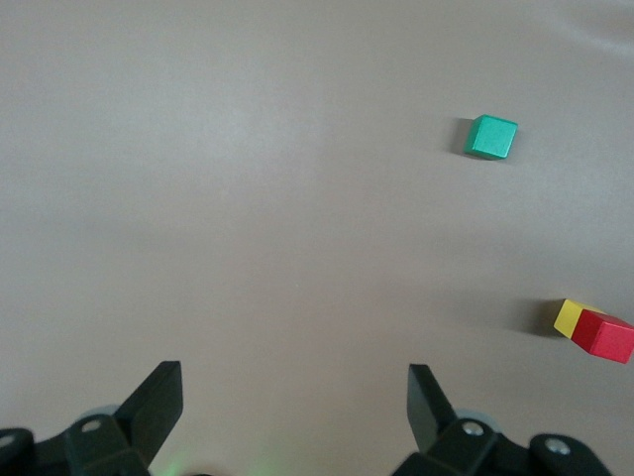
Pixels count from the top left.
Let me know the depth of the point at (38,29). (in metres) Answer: about 0.606 metres
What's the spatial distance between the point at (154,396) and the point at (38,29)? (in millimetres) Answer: about 732 millimetres
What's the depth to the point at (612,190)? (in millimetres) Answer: about 560 millimetres
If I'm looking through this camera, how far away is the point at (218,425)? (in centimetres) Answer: about 68.9 centimetres
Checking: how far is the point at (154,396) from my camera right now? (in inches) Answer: about 4.9 inches
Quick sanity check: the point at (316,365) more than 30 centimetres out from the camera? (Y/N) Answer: Y
